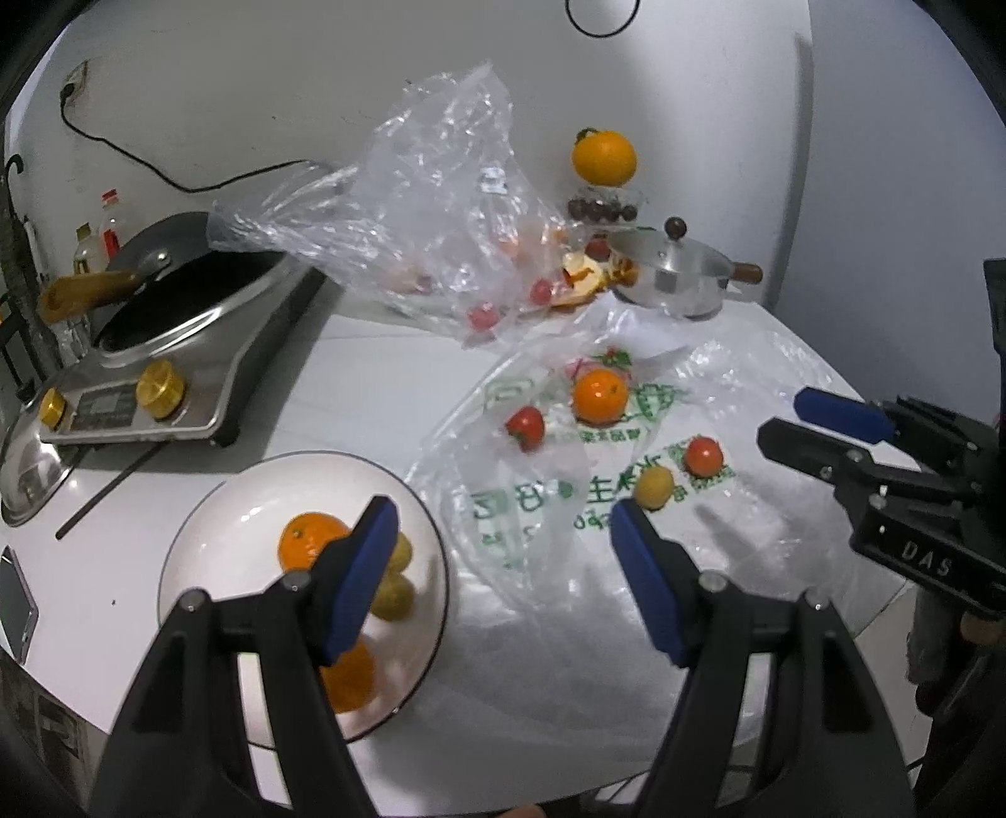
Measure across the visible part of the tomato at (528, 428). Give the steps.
Actual size ≈ 2.6 cm
Endpoints: (516, 412), (540, 443)
Apparent size = √((540 - 516)² + (443 - 412)²) = 39 px
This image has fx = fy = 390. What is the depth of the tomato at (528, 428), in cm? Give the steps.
Depth = focal length · actual size / apparent size = 390 · 2.6 / 39 = 26.0 cm
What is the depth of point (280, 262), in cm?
33.6
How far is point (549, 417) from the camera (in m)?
0.286
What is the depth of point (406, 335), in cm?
38.8
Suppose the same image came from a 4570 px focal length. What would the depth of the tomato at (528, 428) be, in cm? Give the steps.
Depth = focal length · actual size / apparent size = 4570 · 2.6 / 39 = 304.7 cm
